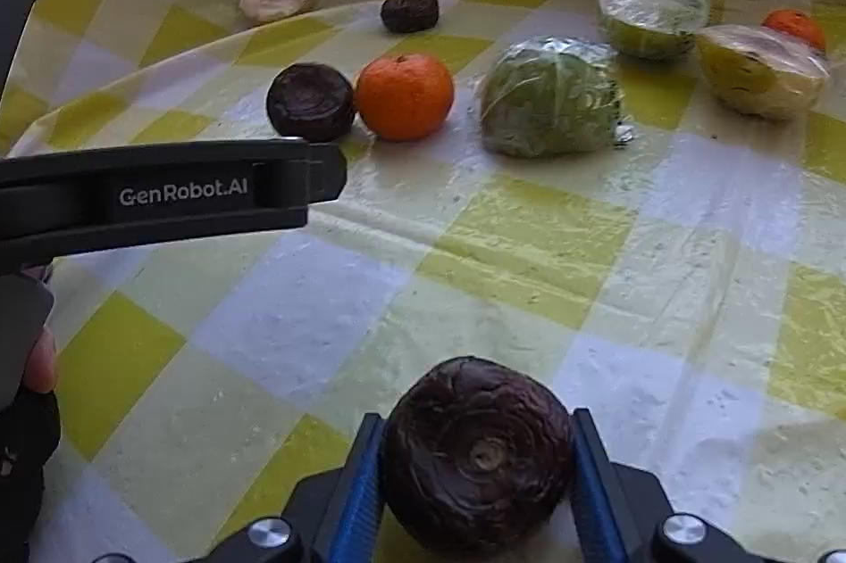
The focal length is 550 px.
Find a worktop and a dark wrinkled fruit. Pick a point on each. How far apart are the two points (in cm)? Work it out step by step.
Worktop: pixel (795, 278), depth ≈ 15.9 cm
Dark wrinkled fruit: pixel (480, 454), depth ≈ 10.5 cm
Difference in the image plane ≈ 10.9 cm
Depth difference = 15.9 - 10.5 = 5.4 cm
Total distance = √(difference in the image plane² + depth difference²) = √(10.9² + 5.4²) = 12.2 cm
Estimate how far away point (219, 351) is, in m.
0.165
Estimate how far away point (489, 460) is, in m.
0.104
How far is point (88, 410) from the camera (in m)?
0.153
